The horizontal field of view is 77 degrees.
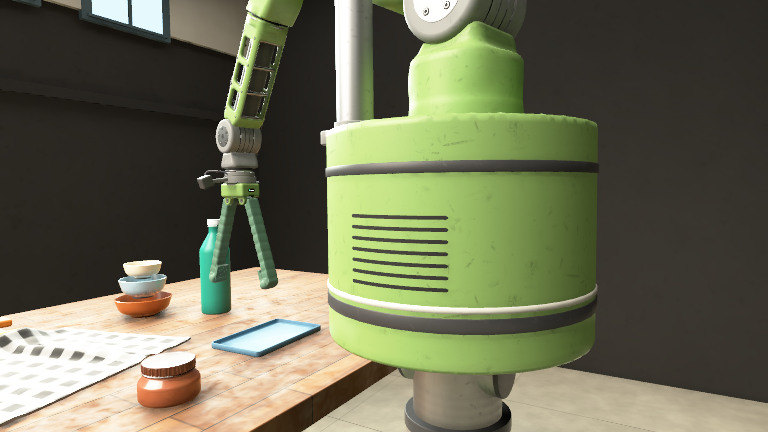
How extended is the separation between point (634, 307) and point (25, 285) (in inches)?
132.70

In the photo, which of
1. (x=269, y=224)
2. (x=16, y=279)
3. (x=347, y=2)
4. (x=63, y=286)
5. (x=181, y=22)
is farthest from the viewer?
(x=269, y=224)

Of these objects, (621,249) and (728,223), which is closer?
(728,223)

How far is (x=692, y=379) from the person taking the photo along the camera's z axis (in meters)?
2.582

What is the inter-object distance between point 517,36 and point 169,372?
9.254 ft

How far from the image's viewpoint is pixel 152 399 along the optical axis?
2.466 ft

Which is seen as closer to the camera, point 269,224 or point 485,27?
point 485,27

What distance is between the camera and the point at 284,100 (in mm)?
3943

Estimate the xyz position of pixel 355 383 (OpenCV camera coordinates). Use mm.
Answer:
(-54, 315, 910)

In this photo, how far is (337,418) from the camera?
230.9 cm

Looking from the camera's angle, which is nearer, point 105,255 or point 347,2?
point 347,2

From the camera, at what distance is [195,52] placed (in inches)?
140.49

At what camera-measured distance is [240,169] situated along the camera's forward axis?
105.4 cm

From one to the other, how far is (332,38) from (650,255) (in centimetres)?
262.2

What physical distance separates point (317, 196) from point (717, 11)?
9.004ft

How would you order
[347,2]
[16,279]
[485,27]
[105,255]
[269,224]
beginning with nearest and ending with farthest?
[485,27] → [347,2] → [16,279] → [105,255] → [269,224]

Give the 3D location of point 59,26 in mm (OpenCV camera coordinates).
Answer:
(-1862, -1088, 2781)

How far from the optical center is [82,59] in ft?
9.488

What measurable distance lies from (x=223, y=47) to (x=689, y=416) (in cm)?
375.6

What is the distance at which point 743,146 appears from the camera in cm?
241.7

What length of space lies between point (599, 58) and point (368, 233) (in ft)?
8.829

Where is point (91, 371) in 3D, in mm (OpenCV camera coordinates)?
(-548, 291, 908)

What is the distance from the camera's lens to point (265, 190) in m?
4.104
